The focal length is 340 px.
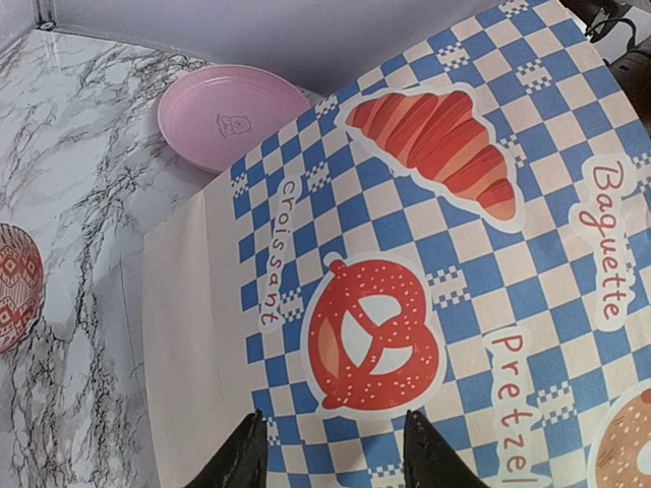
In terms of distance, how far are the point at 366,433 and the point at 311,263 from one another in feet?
0.246

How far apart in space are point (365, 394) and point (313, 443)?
3.3cm

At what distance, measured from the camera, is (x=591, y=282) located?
0.300 ft

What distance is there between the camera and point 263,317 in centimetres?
16.1

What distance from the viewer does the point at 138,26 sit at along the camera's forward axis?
0.451 m

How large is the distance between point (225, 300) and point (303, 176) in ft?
0.257

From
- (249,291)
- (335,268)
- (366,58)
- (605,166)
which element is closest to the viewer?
(605,166)

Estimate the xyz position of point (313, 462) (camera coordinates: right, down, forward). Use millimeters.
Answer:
(-8, 88, 125)

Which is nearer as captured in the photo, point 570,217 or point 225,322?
point 570,217

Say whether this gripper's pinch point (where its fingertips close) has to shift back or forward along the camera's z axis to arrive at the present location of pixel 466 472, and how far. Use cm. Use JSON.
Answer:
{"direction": "back", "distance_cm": 3.4}

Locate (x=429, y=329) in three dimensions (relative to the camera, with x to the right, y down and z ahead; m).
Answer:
(0.034, 0.028, 0.116)

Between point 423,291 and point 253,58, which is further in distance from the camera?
point 253,58

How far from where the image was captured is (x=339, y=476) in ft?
0.388

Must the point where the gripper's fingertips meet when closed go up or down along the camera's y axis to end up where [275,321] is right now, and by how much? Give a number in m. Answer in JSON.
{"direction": "up", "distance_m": 0.020}

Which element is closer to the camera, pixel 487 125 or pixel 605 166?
pixel 605 166

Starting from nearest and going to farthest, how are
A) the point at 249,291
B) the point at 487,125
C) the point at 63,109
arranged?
the point at 487,125 → the point at 249,291 → the point at 63,109

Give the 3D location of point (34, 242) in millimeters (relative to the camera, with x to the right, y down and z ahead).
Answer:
(-250, -7, 213)

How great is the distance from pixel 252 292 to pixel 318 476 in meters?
0.093

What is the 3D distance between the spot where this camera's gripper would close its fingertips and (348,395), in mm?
32

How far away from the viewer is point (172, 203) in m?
0.335

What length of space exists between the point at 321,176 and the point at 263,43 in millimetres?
461

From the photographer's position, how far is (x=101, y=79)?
0.368 m

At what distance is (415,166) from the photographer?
0.130 m

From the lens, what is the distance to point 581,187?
9.2 centimetres

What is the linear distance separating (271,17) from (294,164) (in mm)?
429

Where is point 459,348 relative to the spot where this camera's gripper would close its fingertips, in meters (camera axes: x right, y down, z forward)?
(0.043, -0.020, 0.016)

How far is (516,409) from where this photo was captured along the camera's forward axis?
0.314ft
